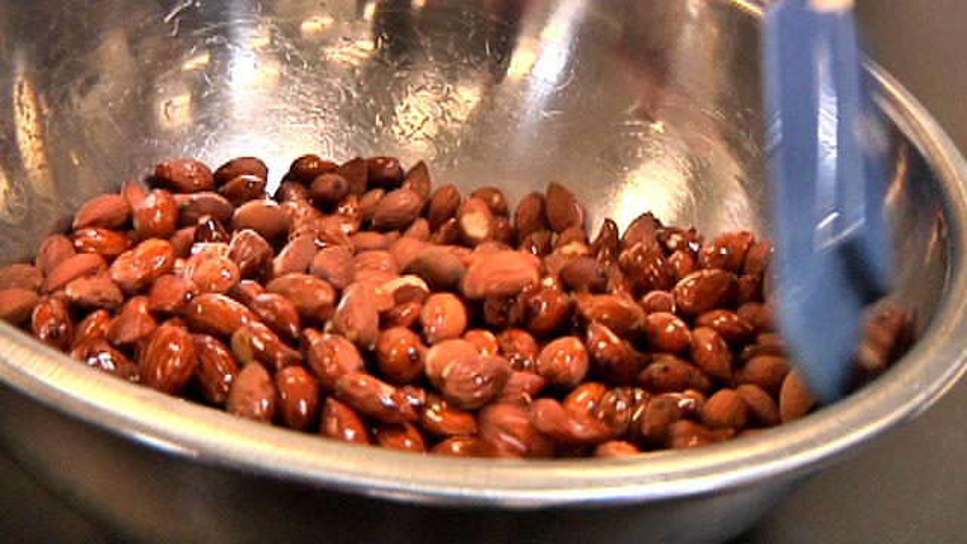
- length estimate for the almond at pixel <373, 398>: 2 cm
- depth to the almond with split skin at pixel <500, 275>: 57 cm
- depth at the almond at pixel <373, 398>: 50 cm
